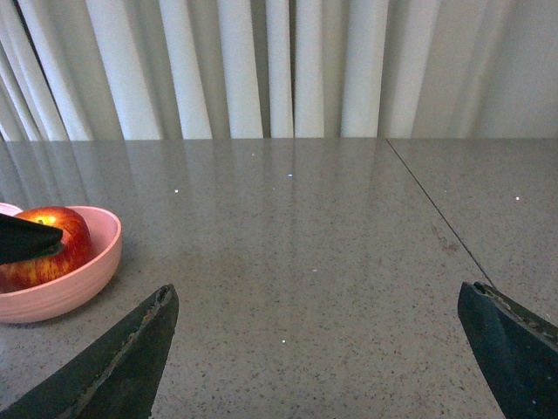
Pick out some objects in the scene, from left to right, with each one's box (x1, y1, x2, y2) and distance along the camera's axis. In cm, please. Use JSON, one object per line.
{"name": "red apple", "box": [0, 206, 92, 288], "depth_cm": 30.4}
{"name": "pink bowl", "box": [0, 206, 122, 323], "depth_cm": 26.8}
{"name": "pink bowl", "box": [0, 203, 22, 216], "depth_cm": 42.9}

